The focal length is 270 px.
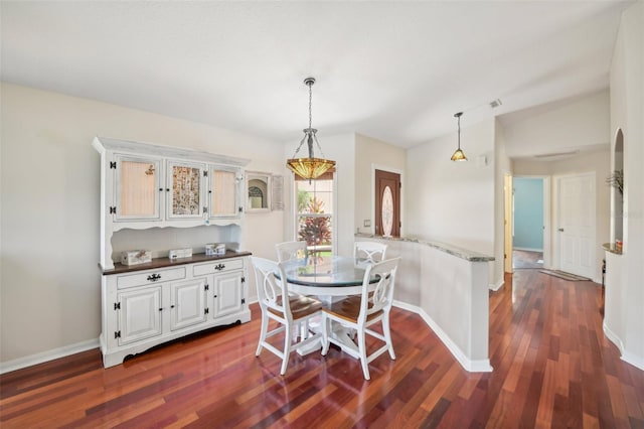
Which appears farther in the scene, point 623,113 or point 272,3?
point 623,113

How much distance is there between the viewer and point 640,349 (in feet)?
7.56

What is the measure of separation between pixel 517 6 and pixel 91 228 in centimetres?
411

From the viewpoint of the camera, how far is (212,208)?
323 cm

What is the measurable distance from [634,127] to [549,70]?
37.4 inches

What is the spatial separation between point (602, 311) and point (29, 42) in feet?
21.6

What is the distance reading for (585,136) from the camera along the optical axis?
13.5 feet

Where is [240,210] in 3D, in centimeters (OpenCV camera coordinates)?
(-106, -5, 349)

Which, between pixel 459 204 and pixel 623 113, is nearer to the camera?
pixel 623 113

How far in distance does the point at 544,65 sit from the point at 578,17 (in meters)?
0.73

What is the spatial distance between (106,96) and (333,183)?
294 cm

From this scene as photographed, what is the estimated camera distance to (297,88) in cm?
265

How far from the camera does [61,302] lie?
2613mm

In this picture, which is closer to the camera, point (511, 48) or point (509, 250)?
point (511, 48)

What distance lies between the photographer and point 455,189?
4711 mm

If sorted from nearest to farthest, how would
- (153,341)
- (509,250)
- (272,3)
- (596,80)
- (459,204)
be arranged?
(272,3) < (153,341) < (596,80) < (459,204) < (509,250)

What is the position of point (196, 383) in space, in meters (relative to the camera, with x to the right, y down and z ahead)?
(-1.04, 1.40, 2.20)

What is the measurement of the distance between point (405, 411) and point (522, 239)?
28.9 feet

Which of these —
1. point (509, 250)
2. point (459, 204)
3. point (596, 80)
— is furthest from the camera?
point (509, 250)

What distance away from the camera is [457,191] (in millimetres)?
4680

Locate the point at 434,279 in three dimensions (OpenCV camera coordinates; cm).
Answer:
(133, 77, 314)

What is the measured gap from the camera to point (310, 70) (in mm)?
2340

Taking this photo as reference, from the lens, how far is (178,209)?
2967 mm
